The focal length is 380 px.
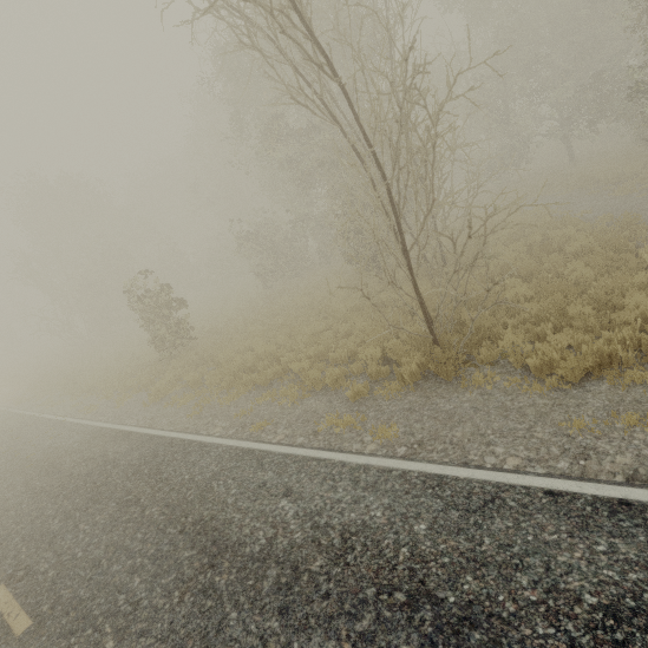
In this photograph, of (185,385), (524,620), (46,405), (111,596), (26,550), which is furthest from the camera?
(46,405)

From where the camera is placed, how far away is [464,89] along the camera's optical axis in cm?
2496

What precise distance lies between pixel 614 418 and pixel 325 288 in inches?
510

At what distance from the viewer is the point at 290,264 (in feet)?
75.3

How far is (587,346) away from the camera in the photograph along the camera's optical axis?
18.8ft

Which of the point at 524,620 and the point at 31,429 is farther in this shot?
the point at 31,429

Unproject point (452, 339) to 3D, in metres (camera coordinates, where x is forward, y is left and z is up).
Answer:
(7.23, -2.42, -0.29)

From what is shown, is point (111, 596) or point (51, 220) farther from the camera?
point (51, 220)

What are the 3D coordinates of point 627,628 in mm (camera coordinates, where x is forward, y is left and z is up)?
(2689, -2102, -2118)

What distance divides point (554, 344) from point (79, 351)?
3239 cm

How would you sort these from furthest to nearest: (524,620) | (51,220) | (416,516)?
(51,220) > (416,516) > (524,620)

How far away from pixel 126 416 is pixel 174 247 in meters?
25.1

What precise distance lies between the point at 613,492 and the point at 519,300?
18.7ft

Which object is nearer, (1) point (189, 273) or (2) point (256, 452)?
(2) point (256, 452)

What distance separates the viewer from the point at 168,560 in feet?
15.6

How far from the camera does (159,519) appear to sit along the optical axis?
5.63 meters

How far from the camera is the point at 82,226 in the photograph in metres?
32.3

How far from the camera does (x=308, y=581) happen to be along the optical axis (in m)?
3.83

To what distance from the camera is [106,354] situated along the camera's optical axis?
2279cm

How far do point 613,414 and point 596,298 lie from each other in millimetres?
4074

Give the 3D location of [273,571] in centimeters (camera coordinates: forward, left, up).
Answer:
(408, 56, -269)
